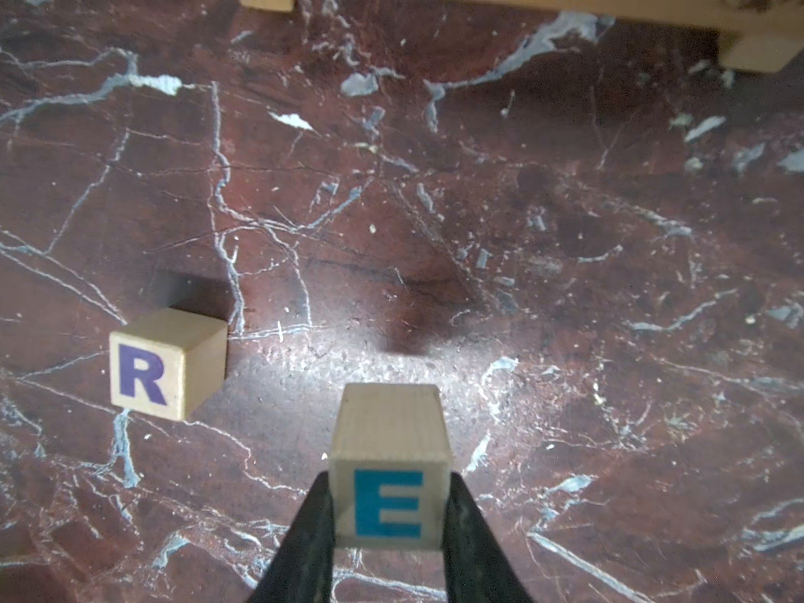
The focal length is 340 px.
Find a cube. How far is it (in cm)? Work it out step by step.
Location: (169, 350)
Edge pixels: (162, 417), (170, 308)
Size in pixels = sqrt((170 - 162)^2 + (417 - 308)^2) = 109 px
Real size: about 4.2 cm
Depth = focal length * real size / size in pixels = 340 * 4.2 / 109 = 13.1 cm
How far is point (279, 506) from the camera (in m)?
0.17
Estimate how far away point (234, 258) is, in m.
0.14
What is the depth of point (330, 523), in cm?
8.4
